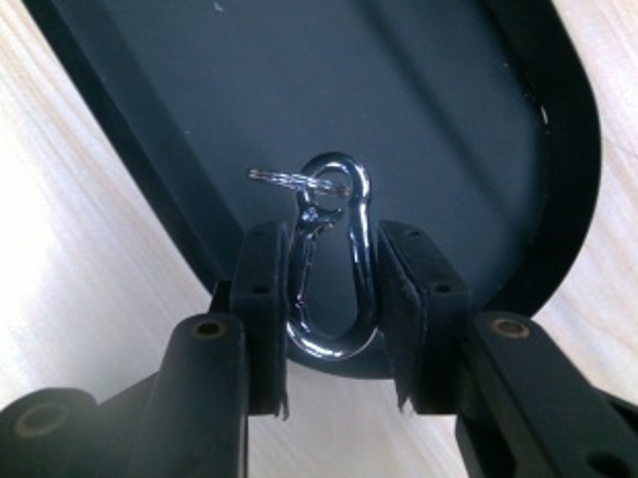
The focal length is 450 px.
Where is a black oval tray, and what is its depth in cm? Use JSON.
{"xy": [421, 78], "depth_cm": 18.1}
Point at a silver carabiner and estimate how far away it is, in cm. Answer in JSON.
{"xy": [316, 218], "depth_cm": 11.5}
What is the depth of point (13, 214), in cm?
18.6
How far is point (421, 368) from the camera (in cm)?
7.7
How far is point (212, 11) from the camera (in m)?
0.179
